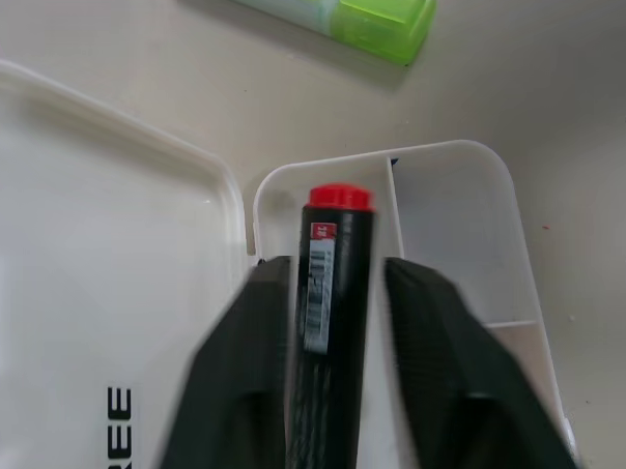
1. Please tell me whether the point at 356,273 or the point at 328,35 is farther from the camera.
The point at 328,35.
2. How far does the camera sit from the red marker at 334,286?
0.097 m.
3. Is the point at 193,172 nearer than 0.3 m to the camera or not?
Yes.
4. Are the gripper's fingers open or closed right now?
The dark fingers are partly open, with a gap between them where a pen-like object sits.
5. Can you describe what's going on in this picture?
A gripper with dark, blurry fingers is around a black pen-like object that has a red end and a barcode label. Below it is a white container with divided compartments, next to a larger white tray or lid with partial dark lettering. A bright green object with a translucent section lies near the top on a pale surface.
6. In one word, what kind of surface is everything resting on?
Table
